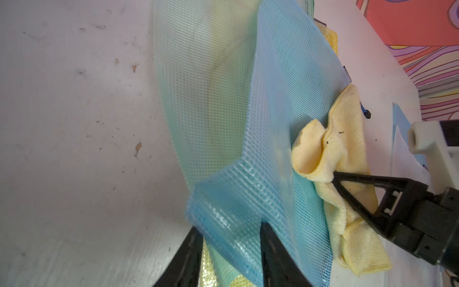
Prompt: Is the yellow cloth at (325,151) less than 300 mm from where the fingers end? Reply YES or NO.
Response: YES

